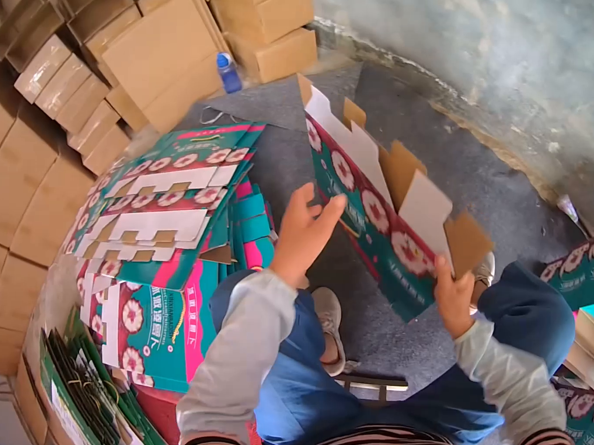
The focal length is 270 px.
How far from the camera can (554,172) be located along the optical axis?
65.4 centimetres

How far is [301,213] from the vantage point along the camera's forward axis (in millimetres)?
322

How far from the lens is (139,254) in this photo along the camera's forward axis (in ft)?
1.831

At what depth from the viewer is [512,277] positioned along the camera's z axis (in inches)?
18.12

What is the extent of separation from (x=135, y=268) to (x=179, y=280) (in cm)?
16.3

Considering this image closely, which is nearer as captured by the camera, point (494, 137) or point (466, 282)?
point (466, 282)

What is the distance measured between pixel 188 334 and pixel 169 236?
0.736 feet

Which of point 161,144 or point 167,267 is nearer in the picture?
point 167,267

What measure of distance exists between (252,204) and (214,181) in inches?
5.85

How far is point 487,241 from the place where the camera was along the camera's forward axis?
0.250 m

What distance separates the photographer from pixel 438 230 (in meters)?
0.314

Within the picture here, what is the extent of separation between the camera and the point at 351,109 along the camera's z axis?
403mm

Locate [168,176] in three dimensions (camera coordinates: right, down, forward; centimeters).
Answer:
(-38.5, -13.2, 72.5)

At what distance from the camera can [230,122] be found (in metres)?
0.996

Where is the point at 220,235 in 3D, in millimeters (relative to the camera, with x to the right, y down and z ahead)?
(-171, 28, 581)

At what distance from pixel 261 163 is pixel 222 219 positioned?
388mm

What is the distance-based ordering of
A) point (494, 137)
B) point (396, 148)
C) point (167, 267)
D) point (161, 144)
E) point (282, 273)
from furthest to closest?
point (161, 144)
point (494, 137)
point (167, 267)
point (396, 148)
point (282, 273)

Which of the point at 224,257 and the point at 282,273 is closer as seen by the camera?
the point at 282,273

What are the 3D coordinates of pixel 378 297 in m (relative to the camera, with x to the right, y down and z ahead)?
(0.232, 0.220, 0.737)

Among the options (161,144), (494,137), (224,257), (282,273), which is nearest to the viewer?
(282,273)

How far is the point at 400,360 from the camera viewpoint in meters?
0.646

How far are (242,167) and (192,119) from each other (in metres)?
0.537

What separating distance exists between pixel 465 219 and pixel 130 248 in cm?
68.6
